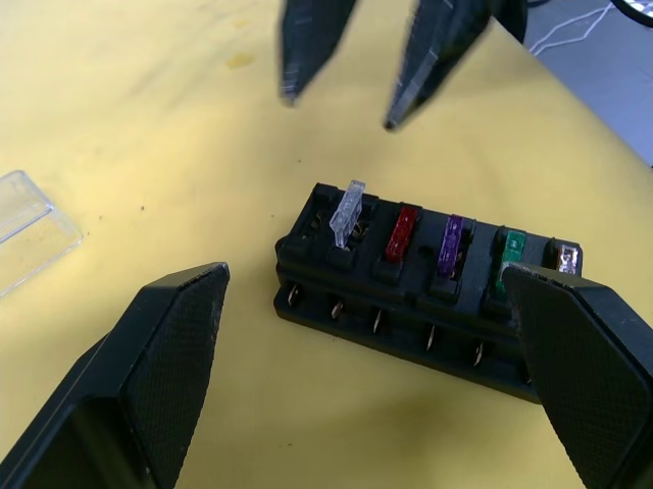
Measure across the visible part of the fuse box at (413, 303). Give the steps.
Physical size ≈ 5.2 cm
Edges: (396, 356), (443, 214)
Size in the image = sqrt((443 - 396)^2 + (356 - 214)^2) = 150 px
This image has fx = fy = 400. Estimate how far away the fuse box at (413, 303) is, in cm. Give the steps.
Depth = focal length * physical size / size in the image = 400 * 5.2 / 150 = 13.9 cm
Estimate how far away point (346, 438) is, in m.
0.121
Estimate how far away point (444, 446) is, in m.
0.116
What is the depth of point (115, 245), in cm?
17.4
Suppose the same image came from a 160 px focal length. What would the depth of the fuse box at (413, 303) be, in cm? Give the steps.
Depth = focal length * physical size / size in the image = 160 * 5.2 / 150 = 5.5 cm
